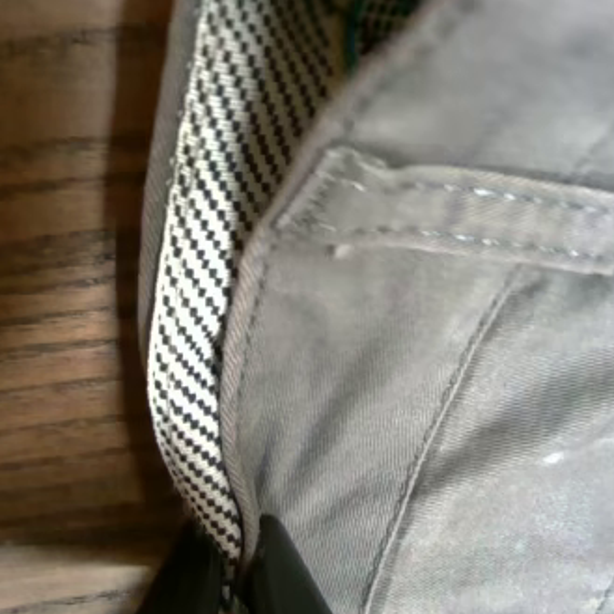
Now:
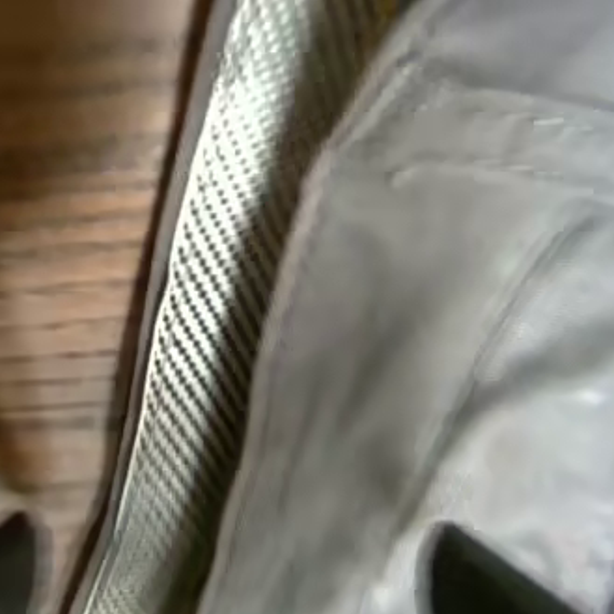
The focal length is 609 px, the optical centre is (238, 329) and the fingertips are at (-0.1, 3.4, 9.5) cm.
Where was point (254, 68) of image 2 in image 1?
[210, 171]
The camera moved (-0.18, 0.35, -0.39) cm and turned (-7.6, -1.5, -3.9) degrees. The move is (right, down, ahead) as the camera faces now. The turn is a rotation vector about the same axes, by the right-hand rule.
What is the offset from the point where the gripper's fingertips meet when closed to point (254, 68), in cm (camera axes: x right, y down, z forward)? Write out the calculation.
In image 1: (210, 171)
Lens distortion: small
Without the rotation = (210, 171) rotated by (7.6, 1.5, 3.9) degrees = (239, 80)
Shift in x = 239 - 254 = -15 px
Pixels from centre = 239 - 238 = 1 px
Depth = (focal length × move right - pixels from centre × move ahead) / shift = (609 × (-0.18) - 1 × (-0.39)) / (-15) = (-109.62 - (-0.39)) / (-15) = -109.23 / (-15) = 7.3 cm
Right of the camera = (x - centre x) × depth / focal length = (254 - 238) × 7.3 / 609 = 0.2 cm
Down from the camera = (y - centre y) × depth / focal length = (68 - 329) × 7.3 / 609 = -3.1 cm
From the fingertips = (right, down, depth) - fingertips = (0.2, -3.1, 7.3) - (-0.1, 3.4, 9.5) = (0.3, -6.5, -2.2) cm
Would closing now pinch that exact spot? no
